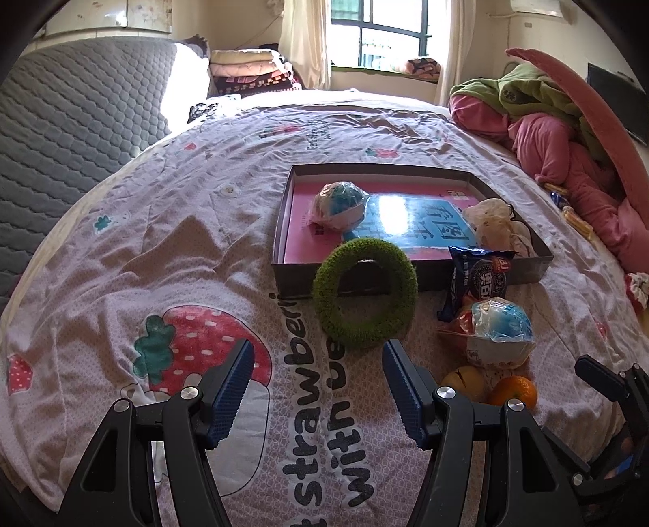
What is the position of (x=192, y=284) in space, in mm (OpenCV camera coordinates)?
(-128, 7, 227)

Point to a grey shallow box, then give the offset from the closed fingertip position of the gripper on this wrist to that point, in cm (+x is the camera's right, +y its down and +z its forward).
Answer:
(433, 275), offset (9.5, -3.7, 6.7)

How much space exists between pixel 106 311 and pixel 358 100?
132.1 cm

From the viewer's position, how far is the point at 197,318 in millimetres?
181

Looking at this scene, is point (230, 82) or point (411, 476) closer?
point (411, 476)

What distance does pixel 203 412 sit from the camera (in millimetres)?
66

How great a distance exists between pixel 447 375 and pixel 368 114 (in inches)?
33.04

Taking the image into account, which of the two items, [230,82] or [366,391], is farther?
[230,82]

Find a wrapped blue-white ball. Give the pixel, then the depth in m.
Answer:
(338, 201), 0.227 m

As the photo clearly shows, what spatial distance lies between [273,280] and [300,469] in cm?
16.1

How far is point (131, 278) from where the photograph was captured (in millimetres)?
223

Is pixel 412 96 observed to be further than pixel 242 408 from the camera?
Yes

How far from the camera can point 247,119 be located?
67.0cm

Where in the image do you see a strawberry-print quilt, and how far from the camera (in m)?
[203, 264], 0.252 m

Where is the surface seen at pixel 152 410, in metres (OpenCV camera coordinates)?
(-0.058, 0.046, 0.063)

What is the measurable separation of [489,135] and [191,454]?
1.124 metres

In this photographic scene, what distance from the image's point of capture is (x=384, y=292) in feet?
0.682

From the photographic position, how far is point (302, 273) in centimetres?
19.5

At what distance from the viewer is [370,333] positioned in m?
0.165

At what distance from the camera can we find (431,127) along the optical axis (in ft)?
2.126

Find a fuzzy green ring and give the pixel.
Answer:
[364,294]
